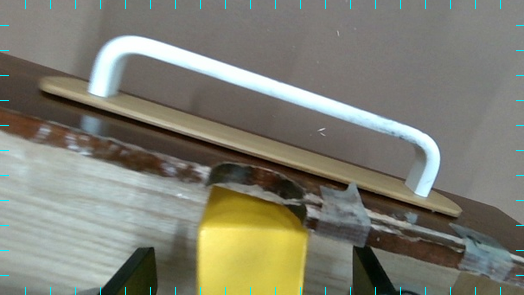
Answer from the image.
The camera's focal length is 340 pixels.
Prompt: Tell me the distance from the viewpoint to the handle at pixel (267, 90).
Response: 5.8 inches

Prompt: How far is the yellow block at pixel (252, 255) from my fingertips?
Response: 1.5 inches

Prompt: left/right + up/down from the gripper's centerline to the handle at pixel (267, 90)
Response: 0.3 inches right and 3.1 inches up

